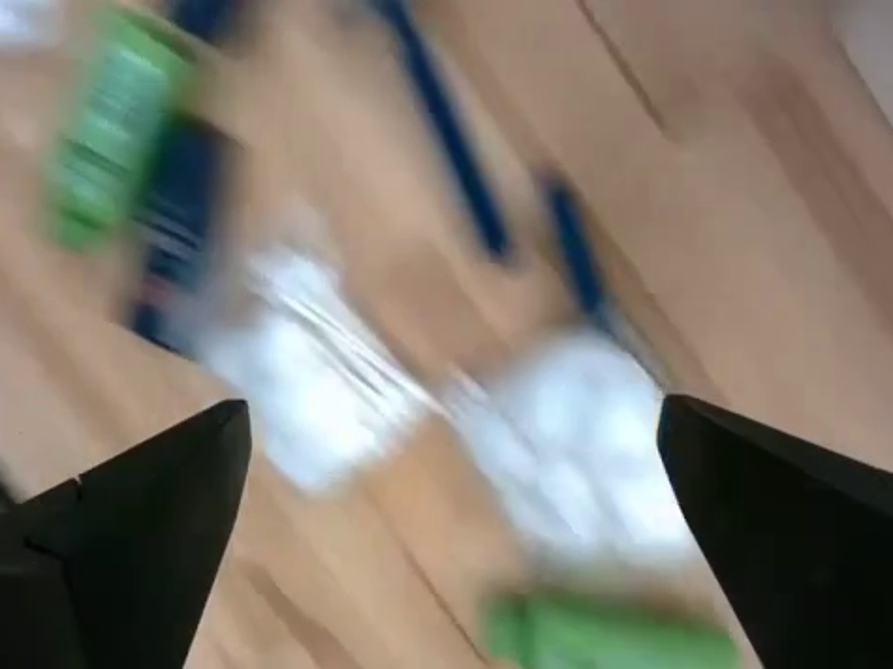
> If the aim is to nudge the razor at pixel (442, 115) so it ends up further from the green bottle at pixel (113, 115), should the gripper contact the razor at pixel (442, 115) on its right or left side from the camera's perspective?
left
> If paint floods the photo upward from the bottom, does the white packet at pixel (566, 435) stay clear of it longer than the razor at pixel (442, 115)?
no
> Suppose the picture is mirrored top-to-bottom. Is the razor at pixel (442, 115) then to the left or right of the green bottle at pixel (113, 115)?
right
> If the wrist camera were remounted upside down, on which side of the white packet at pixel (566, 435) would the gripper show up in its photos, left or right?
right
